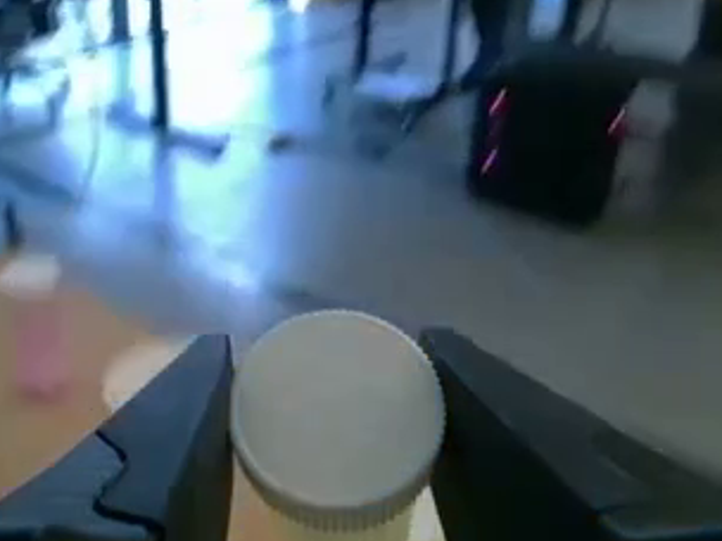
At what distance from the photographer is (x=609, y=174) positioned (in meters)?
2.720

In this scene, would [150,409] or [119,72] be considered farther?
[119,72]

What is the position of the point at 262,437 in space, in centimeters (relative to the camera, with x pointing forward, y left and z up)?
(8.8, 1.1, -1.9)

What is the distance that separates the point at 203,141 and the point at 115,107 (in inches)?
23.01

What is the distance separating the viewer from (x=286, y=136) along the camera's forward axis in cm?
327.9

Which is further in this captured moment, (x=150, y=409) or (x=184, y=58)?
(x=184, y=58)

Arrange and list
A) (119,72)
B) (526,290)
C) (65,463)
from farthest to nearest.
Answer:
1. (119,72)
2. (526,290)
3. (65,463)

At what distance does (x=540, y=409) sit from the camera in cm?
8.2

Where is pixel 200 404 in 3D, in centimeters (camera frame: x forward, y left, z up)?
(8.0, 1.7, -1.4)

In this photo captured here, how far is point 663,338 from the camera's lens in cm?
217.6

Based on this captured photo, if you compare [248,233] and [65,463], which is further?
[248,233]

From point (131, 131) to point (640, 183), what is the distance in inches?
81.07

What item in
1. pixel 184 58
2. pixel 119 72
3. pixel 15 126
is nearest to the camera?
pixel 15 126

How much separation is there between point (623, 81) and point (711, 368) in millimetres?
1011

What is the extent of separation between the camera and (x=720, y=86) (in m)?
2.684

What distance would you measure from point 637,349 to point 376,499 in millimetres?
2162

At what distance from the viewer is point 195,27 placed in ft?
15.616

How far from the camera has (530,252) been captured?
254.4 cm

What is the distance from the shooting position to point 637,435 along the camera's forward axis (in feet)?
6.024

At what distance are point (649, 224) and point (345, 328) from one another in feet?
9.341

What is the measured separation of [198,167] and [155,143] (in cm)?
31.4

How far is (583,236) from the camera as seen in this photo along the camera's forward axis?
2.665 metres

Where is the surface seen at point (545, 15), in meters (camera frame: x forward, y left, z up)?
(3.223, -0.743, 1.051)
